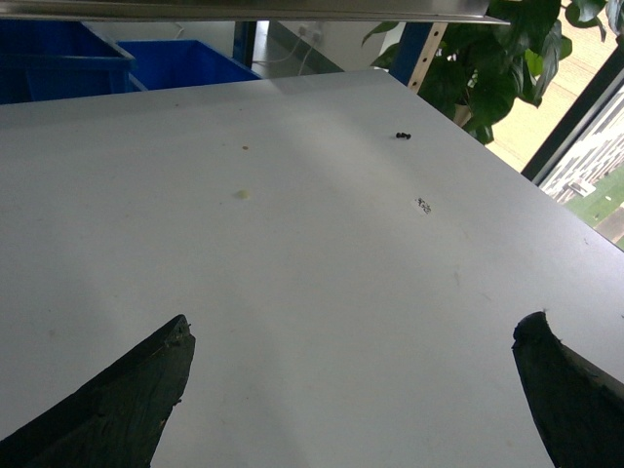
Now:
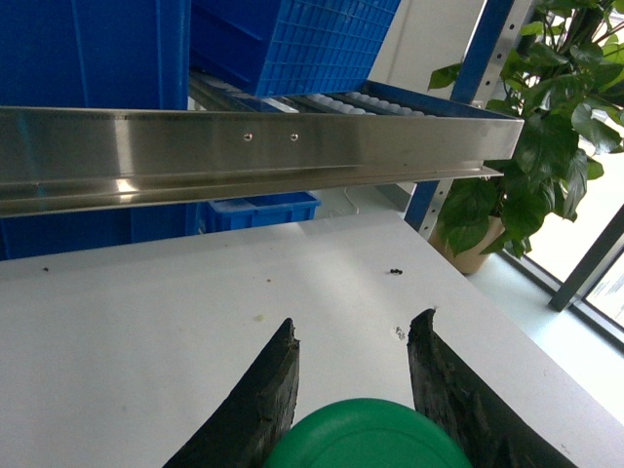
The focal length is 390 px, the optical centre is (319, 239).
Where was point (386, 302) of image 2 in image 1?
[400, 171]
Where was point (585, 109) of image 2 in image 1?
out of view
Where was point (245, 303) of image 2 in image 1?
[218, 176]
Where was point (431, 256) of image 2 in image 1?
[438, 120]
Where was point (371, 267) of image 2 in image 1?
[373, 132]
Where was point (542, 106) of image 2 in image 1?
out of view
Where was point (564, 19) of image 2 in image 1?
out of view
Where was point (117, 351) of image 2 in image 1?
[26, 250]
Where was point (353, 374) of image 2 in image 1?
[382, 257]
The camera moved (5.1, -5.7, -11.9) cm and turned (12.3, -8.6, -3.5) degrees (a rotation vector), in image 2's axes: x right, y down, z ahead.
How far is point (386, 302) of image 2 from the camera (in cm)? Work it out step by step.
Match in image 1: (400, 171)
Lens distortion: small
Without the rotation = (400, 171) rotated by (-12.3, 8.6, 3.5) degrees = (464, 261)
Disparity in x = 464 - 386 = 78 px
Pixels from centre = 464 - 319 = 145 px
Depth = (focal length · move right - pixels from centre · move ahead) / disparity = (390 · 5.1 - 145 · (-11.9)) / 78 = (1989 - (-1725.5)) / 78 = 3714.5 / 78 = 47.6 cm
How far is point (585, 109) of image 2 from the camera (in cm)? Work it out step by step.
Match in image 1: out of view, so can't triangulate
Estimated depth ≈ 107.7 cm
